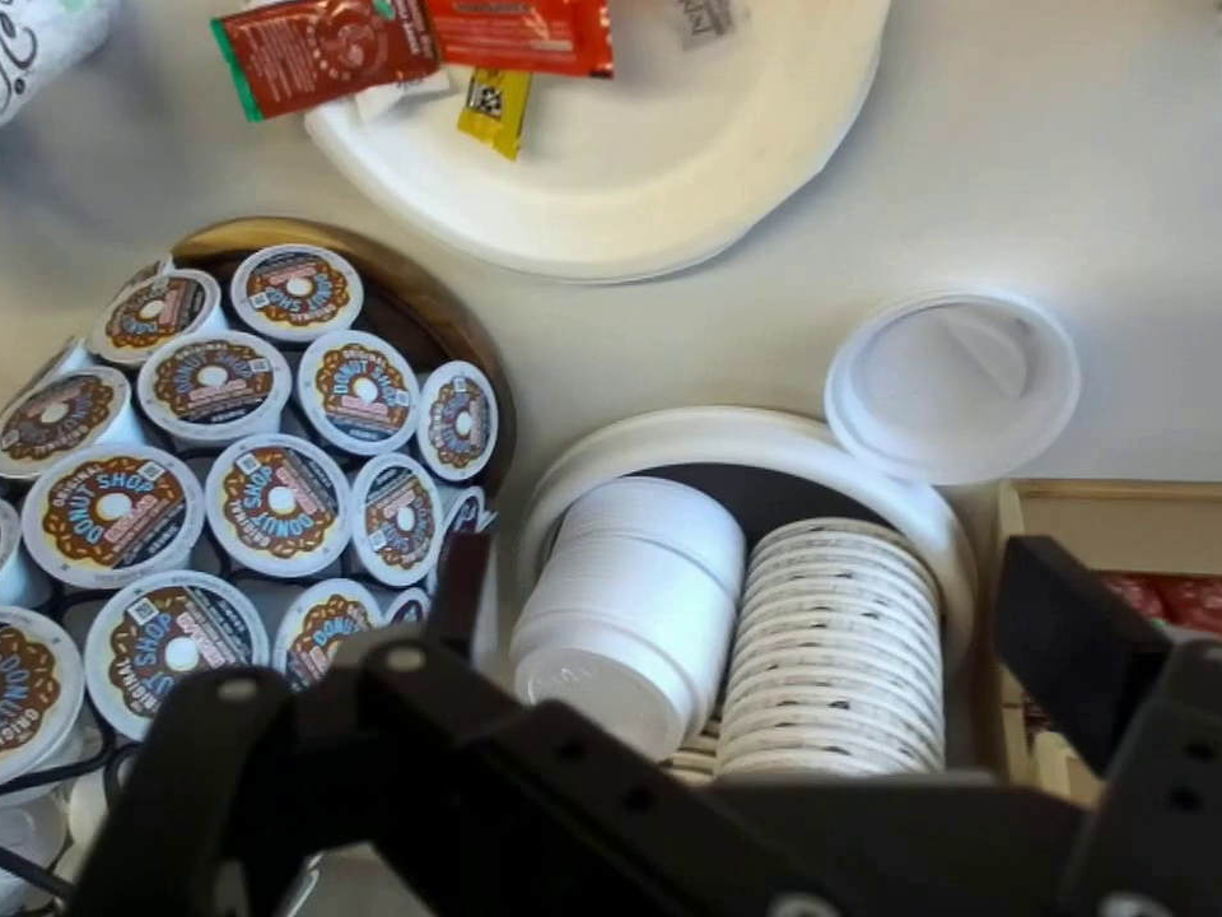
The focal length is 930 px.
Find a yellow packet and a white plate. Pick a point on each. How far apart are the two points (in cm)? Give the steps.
Yellow packet: pixel (494, 108), depth ≈ 34.7 cm
White plate: pixel (625, 223), depth ≈ 36.2 cm
Difference in the image plane ≈ 6.3 cm
Depth difference = 36.2 − 34.7 = 1.5 cm
Distance = √(difference in the image plane² + depth difference²) = √(6.3² + 1.5²) = 6.5 cm
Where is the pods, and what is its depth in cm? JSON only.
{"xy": [117, 508], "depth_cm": 29.2}
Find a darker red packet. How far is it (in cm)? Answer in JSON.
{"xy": [325, 57], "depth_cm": 33.8}
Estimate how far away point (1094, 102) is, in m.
0.306
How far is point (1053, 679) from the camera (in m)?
0.143
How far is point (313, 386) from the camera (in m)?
0.341
